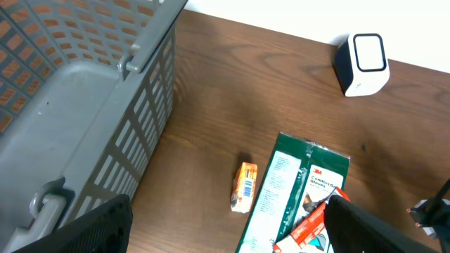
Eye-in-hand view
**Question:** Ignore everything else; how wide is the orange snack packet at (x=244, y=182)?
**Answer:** Maybe 36 millimeters.

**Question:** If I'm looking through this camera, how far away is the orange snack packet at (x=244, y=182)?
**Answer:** Depth: 363 millimeters.

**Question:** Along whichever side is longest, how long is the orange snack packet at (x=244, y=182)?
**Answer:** around 77 millimeters

